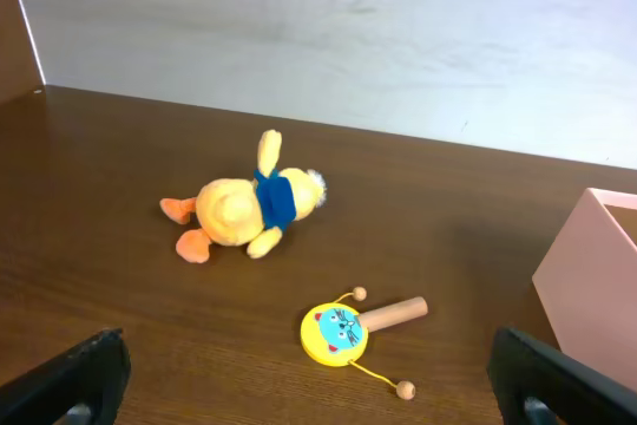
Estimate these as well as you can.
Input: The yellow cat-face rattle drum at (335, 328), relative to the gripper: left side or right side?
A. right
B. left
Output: A
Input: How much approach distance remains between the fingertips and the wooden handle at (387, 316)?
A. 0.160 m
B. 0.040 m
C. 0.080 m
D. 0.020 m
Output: A
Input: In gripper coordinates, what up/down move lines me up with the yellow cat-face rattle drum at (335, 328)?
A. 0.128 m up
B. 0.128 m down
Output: B
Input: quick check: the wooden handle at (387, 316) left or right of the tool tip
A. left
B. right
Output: B
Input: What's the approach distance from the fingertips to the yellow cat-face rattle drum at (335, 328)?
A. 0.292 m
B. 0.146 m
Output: B
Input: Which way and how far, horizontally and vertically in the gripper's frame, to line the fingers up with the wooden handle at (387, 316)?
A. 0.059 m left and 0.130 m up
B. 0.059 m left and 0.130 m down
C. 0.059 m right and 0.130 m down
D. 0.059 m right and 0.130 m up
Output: C
